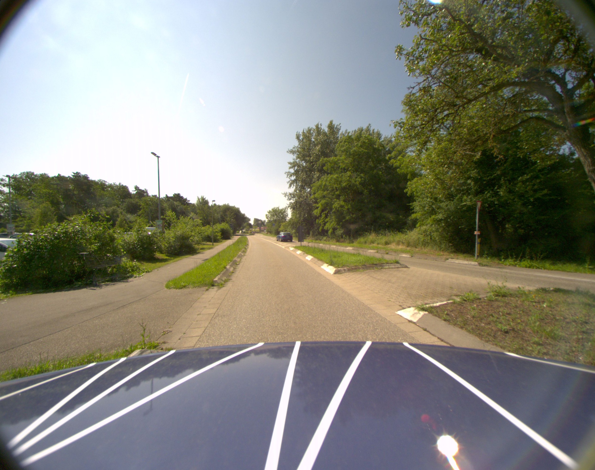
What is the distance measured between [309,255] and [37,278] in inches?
415

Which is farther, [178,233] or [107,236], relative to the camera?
[178,233]

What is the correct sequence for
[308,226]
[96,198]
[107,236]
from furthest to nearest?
[96,198] > [308,226] > [107,236]

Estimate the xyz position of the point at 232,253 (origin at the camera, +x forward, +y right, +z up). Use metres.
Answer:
(15.04, -4.73, -1.17)

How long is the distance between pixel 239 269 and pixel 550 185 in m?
14.3

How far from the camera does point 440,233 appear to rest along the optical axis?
48.5 feet

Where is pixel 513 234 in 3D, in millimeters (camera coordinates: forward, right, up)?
(12098, 12452, 161)

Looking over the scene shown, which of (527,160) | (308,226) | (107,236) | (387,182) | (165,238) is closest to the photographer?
(527,160)

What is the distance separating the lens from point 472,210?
11.0m

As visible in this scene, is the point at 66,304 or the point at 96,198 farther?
the point at 96,198

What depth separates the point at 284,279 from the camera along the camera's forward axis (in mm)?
7421

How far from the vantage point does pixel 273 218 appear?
7269cm

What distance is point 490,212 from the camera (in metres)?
10.9

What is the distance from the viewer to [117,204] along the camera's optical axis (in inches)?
3052

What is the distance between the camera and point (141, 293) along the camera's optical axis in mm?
6428

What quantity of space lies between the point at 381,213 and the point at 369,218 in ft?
7.11

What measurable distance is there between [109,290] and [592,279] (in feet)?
54.2

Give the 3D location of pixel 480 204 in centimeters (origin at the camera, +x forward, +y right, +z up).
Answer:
(1015, 883, 160)

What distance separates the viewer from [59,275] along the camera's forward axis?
7.01 m

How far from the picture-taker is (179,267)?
11.6 m

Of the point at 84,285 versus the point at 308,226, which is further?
the point at 308,226

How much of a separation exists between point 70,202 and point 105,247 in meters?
95.7

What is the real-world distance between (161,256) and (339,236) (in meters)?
22.0
